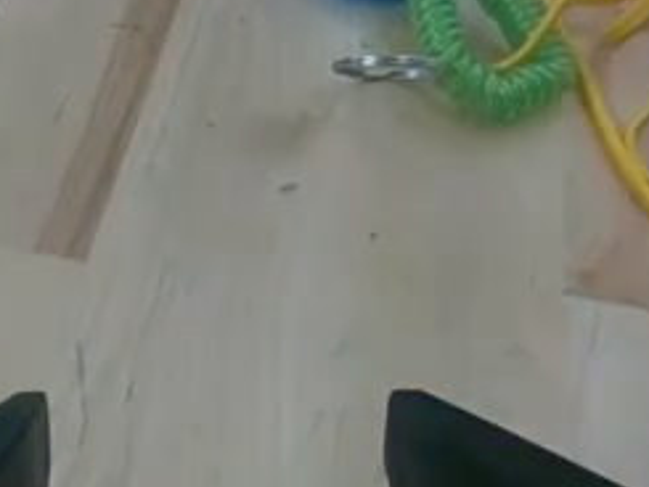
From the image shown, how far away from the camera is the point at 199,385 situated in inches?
5.60

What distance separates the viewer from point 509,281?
0.164 m

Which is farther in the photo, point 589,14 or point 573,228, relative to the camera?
point 589,14

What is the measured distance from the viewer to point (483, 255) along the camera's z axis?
167 millimetres

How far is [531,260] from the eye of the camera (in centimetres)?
16.8

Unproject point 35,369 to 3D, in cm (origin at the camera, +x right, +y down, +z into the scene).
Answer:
(-4.9, 2.1, 13.9)

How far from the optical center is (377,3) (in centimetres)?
21.0

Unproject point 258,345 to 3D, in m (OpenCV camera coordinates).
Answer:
(-0.012, 0.018, 0.149)

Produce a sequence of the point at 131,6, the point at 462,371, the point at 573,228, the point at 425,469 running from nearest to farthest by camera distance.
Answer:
the point at 425,469, the point at 462,371, the point at 573,228, the point at 131,6

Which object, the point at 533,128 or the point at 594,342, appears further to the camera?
the point at 533,128

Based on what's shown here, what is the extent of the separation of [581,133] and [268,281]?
0.249 ft

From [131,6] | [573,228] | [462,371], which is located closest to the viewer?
[462,371]

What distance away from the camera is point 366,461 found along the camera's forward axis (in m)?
0.138

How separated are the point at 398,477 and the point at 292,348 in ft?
0.151

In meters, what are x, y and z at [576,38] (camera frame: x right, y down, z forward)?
(0.054, -0.046, 0.209)

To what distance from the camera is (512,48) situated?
20.2 centimetres

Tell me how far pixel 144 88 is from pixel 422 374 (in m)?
0.085

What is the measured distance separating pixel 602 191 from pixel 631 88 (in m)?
0.031

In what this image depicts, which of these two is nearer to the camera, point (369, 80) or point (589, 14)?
point (369, 80)

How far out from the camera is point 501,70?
188 millimetres

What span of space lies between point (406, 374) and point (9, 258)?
74 millimetres

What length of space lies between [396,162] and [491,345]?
0.144 feet

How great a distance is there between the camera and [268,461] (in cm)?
13.6
